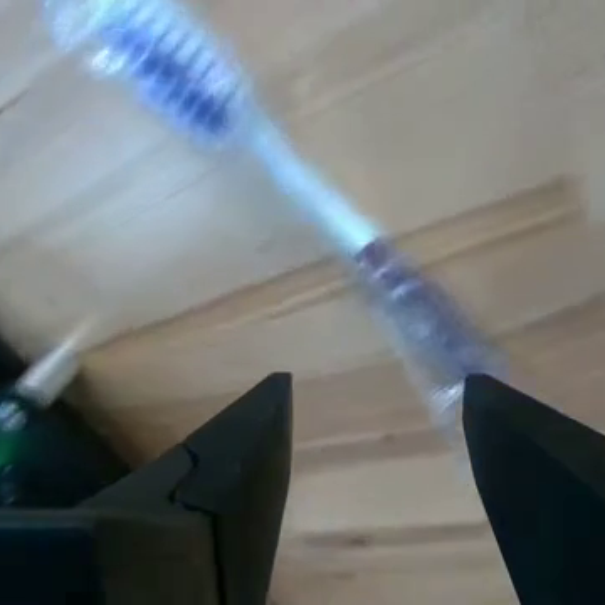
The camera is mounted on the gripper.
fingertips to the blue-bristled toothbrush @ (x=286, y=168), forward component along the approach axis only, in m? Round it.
0.03 m.

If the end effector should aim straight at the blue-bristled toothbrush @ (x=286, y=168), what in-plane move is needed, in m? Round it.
0.02 m left / 0.04 m up.

